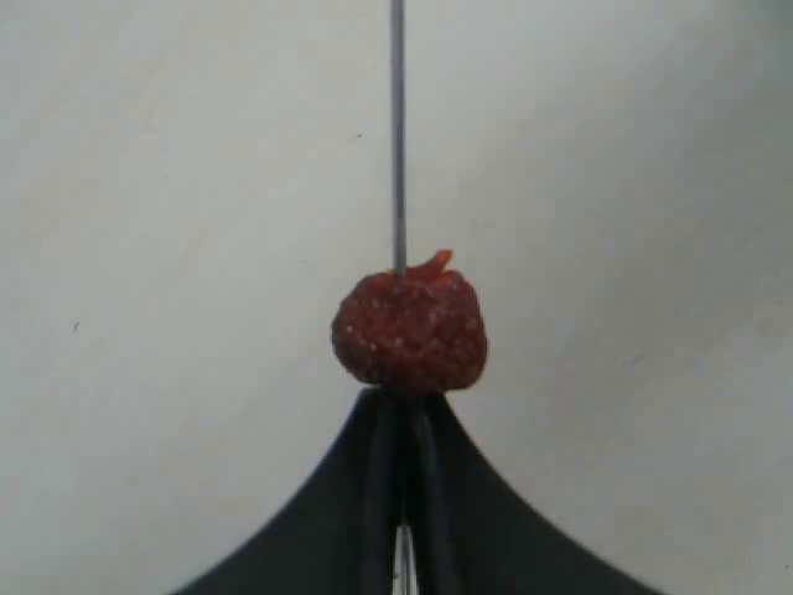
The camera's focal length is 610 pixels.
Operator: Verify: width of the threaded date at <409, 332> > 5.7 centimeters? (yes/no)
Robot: no
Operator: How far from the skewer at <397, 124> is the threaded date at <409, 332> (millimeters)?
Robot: Approximately 156 millimeters.
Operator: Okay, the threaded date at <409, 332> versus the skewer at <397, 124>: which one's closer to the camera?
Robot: The threaded date is nearer.
